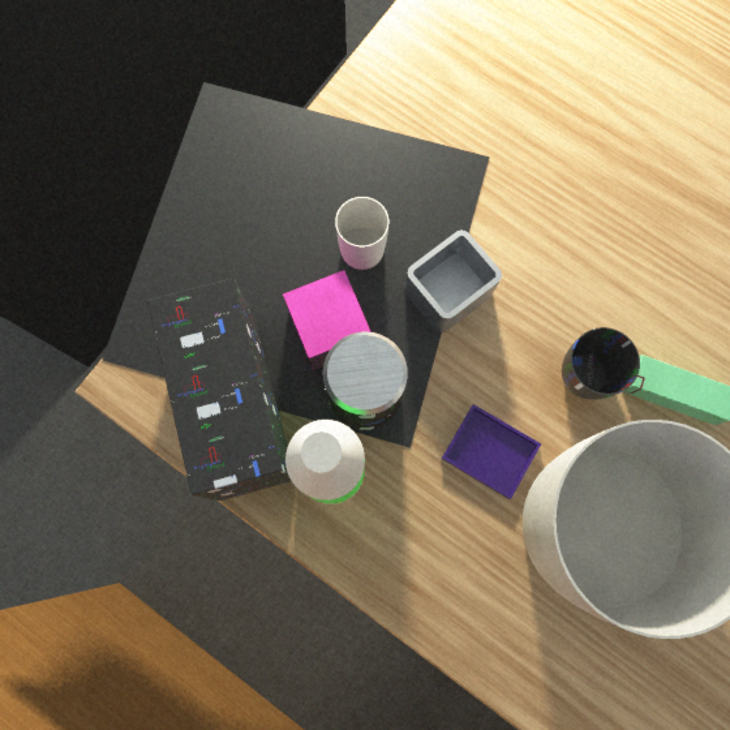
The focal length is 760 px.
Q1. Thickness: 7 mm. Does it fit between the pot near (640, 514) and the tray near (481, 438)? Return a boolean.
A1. true

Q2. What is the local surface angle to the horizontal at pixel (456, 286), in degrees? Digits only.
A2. 0

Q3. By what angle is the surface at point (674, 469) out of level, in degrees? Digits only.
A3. 86

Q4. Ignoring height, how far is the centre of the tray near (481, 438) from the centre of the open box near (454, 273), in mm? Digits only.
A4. 171

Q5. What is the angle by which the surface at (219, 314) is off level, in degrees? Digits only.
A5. 0

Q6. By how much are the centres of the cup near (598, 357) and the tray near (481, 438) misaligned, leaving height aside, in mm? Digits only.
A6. 124

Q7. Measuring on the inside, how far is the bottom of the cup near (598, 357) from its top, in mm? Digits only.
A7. 67

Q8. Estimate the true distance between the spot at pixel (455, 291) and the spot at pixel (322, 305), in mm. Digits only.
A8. 147

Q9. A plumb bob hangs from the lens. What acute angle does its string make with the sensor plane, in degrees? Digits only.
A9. 78

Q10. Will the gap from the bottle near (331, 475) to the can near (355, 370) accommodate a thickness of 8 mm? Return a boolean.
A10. true

